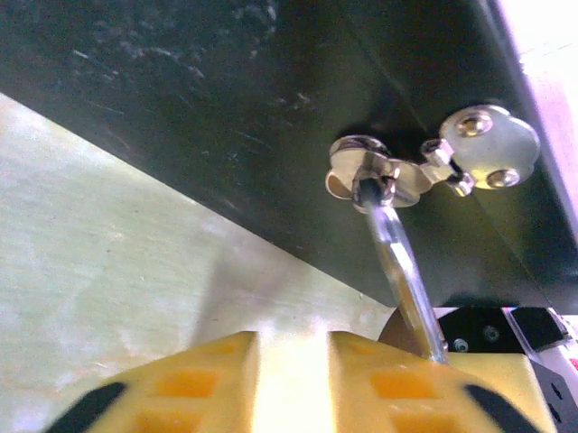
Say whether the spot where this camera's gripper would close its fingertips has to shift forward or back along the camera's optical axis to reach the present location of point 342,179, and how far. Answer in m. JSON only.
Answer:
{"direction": "back", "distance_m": 0.021}

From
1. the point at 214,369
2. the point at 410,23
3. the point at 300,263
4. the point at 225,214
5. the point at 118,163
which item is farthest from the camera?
the point at 300,263

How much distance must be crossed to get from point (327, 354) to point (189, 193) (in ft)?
0.276

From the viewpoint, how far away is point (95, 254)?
3.30 inches

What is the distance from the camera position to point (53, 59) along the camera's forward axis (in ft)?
0.206

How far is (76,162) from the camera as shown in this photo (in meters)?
0.084

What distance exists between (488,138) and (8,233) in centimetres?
9.2

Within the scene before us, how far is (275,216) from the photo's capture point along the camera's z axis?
0.105 meters

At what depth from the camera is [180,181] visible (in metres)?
0.097

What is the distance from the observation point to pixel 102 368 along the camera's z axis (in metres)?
0.081

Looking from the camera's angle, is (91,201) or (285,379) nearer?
(91,201)

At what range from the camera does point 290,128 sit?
0.065m

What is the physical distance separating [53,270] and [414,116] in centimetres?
7.9

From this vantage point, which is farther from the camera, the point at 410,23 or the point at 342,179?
the point at 342,179

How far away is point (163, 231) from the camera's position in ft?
0.320

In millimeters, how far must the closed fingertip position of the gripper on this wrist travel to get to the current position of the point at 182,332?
30

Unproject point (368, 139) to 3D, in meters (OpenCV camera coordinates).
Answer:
(0.014, -0.014, 0.062)

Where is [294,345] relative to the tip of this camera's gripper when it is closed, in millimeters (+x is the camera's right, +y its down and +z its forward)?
(1, 17, 32)

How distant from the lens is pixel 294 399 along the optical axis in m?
0.123

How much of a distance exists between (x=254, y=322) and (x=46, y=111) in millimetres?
81

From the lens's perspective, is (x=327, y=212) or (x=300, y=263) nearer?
(x=327, y=212)

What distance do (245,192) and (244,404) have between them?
50 millimetres

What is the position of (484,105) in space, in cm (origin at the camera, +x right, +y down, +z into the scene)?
(2.8, -1.6, 5.1)

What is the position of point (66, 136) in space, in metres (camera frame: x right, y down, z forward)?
(-0.053, -0.019, 0.083)

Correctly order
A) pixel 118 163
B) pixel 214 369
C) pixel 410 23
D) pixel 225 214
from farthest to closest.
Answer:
1. pixel 225 214
2. pixel 118 163
3. pixel 214 369
4. pixel 410 23

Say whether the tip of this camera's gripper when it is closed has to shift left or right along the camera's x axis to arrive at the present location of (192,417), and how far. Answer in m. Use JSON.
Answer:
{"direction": "left", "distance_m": 0.017}

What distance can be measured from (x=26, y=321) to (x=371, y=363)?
7.1cm
